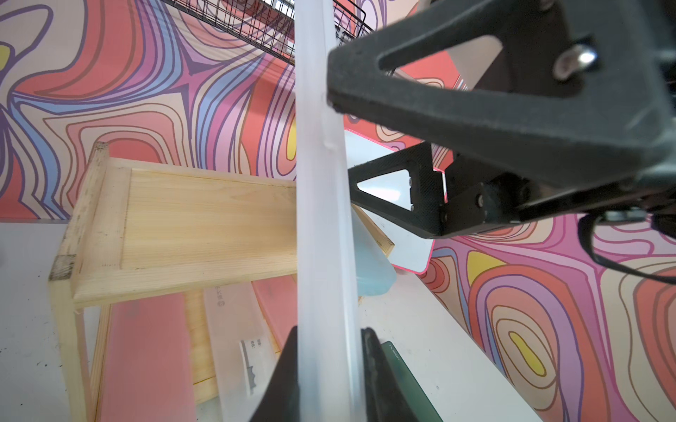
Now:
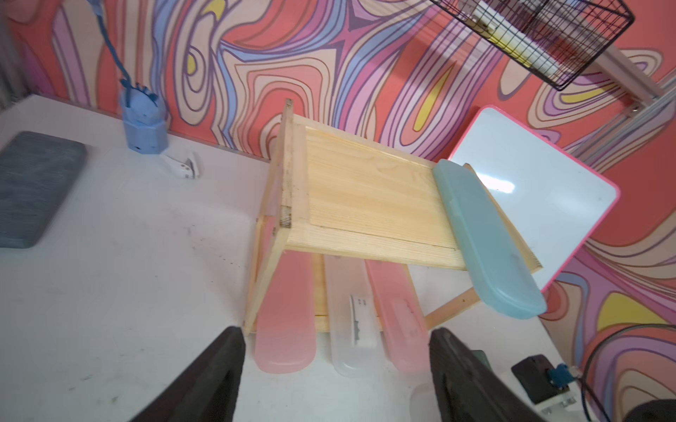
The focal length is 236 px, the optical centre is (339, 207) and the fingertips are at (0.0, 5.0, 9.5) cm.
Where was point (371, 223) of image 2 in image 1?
[216, 250]
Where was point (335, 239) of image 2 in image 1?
[157, 277]
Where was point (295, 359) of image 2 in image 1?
out of view
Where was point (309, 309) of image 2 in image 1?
[186, 379]
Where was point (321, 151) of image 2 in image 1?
[155, 191]
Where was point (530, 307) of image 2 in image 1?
[384, 281]
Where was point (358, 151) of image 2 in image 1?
[206, 184]
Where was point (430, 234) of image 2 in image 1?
[287, 244]
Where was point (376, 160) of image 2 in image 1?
[229, 190]
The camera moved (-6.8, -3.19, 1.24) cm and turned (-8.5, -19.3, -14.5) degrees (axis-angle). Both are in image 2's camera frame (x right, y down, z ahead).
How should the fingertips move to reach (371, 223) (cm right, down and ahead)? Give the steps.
Same point in image 1: (216, 250)
Lens distortion: small
With the camera's turn undone = (216, 250) rotated by (8.5, 19.3, 14.5) degrees = (303, 193)
Shift in x = 303 − 371 = -68 px
Pixels from centre = 303 − 339 = -36 px
Depth = (focal length × move right − pixels from centre × move ahead) / shift = (236 × (-6.8) − (-36) × 1.24) / (-68) = (-1604.8 − (-44.64)) / (-68) = -1560.16 / (-68) = 22.9 cm
Right of the camera = (x − centre x) × depth / focal length = (371 − 339) × 22.9 / 236 = 3.1 cm
Down from the camera = (y − centre y) × depth / focal length = (223 − 207) × 22.9 / 236 = 1.6 cm
Offset = (right, down, depth) − fingertips = (3.1, 1.6, 22.9) − (0.0, 5.0, 9.5) = (3.1, -3.4, 13.4) cm
Between the fingers? no
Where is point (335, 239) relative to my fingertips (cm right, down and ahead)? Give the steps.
Same point in image 1: (157, 277)
Lens distortion: small
With the camera's turn undone = (157, 277) rotated by (8.5, 19.3, 14.5) degrees = (257, 202)
Shift in x = 257 − 335 = -78 px
Pixels from centre = 257 − 339 = -82 px
Depth = (focal length × move right − pixels from centre × move ahead) / shift = (236 × (-6.8) − (-82) × 1.24) / (-78) = (-1604.8 − (-101.68)) / (-78) = -1503.12 / (-78) = 19.3 cm
Right of the camera ≈ -0.4 cm
Down from the camera ≈ 2.4 cm
Offset = (right, down, depth) − fingertips = (-0.4, 2.4, 19.3) − (0.0, 5.0, 9.5) = (-0.4, -2.6, 9.8) cm
Between the fingers? no
